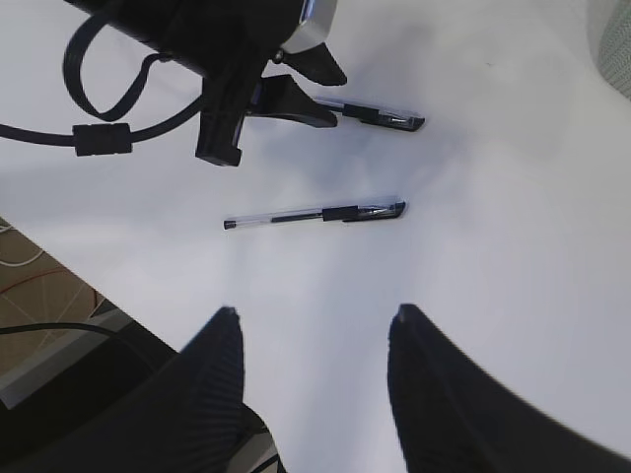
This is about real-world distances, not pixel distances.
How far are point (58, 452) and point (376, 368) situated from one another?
34.1 cm

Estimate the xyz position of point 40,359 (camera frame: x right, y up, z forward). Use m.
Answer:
(-0.357, -0.183, 0.631)

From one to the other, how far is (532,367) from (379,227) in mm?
157

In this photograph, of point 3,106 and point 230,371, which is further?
point 3,106

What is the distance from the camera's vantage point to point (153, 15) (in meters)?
0.23

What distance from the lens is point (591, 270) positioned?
0.38m

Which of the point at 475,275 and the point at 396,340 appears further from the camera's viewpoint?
the point at 475,275

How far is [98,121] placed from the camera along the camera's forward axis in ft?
1.43

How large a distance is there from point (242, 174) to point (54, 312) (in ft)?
3.32

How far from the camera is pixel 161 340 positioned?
1.422 ft

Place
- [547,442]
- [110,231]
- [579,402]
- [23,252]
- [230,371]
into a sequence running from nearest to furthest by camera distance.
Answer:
[547,442], [230,371], [579,402], [110,231], [23,252]

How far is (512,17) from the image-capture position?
0.41 metres

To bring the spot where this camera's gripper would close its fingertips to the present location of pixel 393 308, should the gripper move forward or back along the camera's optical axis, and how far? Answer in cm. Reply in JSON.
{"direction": "forward", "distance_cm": 26.6}

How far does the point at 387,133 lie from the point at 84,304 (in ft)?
3.41

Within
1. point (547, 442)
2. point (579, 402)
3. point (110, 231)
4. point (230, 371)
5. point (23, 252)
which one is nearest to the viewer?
point (547, 442)

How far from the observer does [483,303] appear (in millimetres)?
380

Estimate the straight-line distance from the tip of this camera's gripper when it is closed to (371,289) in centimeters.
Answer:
27.6

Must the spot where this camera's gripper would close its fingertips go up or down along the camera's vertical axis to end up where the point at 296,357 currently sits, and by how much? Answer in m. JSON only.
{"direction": "down", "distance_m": 0.087}

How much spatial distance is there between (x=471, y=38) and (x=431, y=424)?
392 mm

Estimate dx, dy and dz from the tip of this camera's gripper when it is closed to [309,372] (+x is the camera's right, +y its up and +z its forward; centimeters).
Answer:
(-0.6, -9.8, 26.6)

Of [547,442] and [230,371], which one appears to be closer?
[547,442]

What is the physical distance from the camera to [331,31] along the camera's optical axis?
16.78 inches

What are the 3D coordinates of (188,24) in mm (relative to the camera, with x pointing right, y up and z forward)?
(-63, 94, 237)

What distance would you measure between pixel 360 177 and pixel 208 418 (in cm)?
33.1

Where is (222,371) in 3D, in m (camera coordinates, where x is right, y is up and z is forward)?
(-0.019, -0.030, 0.095)

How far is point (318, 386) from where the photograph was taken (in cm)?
38.5

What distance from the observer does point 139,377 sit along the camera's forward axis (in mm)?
566
